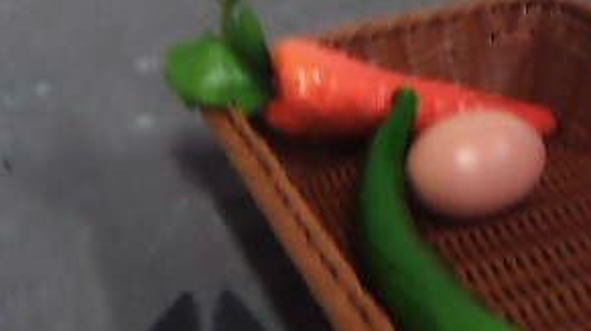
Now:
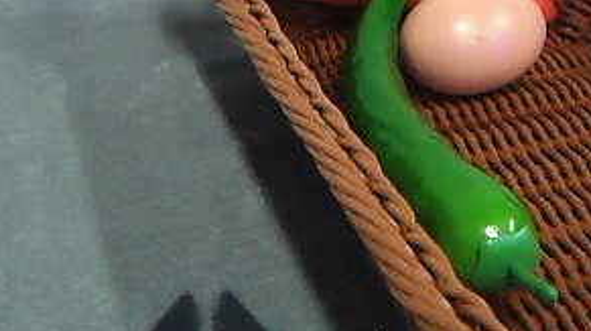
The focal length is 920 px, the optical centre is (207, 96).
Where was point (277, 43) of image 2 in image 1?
[286, 199]
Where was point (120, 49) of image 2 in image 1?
[140, 190]
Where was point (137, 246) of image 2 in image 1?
out of view
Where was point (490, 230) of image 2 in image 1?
out of view
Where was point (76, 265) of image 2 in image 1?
out of view
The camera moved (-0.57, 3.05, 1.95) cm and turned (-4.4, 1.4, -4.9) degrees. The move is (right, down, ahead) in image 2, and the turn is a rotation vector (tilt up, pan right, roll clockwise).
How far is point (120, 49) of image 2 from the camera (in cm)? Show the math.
Match in image 1: (140, 190)
Lens distortion: small
Without the rotation = (140, 190) rotated by (4.4, -1.4, 4.9) degrees = (113, 112)
Parallax in y = 112 - 49 = 63 px
Pixels from centre = 112 - 96 = 16 px
Depth = (focal length * move down - pixels from centre * move ahead) / parallax = (920 * 3.05 - 16 * 1.95) / 63 = (2806 - 31.2) / 63 = 2774.8 / 63 = 44.0 cm
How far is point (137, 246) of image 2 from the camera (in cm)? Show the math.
Match in image 1: out of view, so can't triangulate
Depth by eye ~ 32.7 cm
